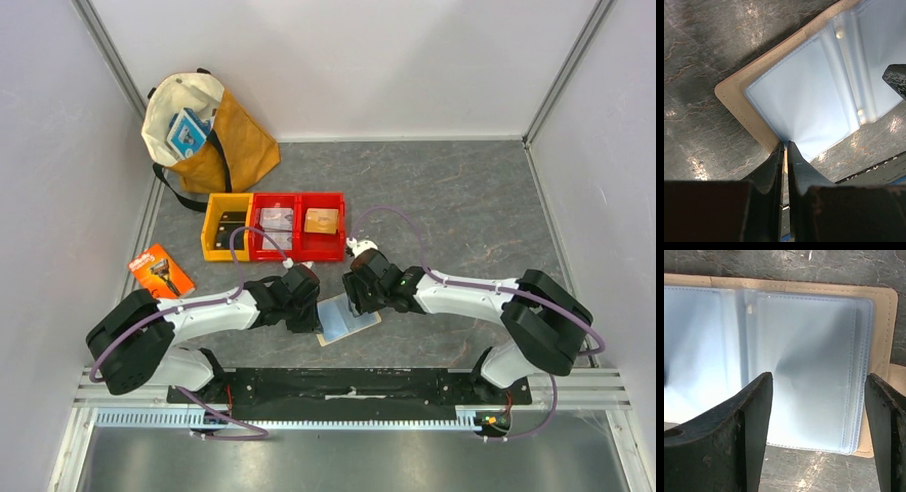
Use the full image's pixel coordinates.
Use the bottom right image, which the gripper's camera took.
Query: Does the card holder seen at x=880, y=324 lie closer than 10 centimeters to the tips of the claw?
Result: Yes
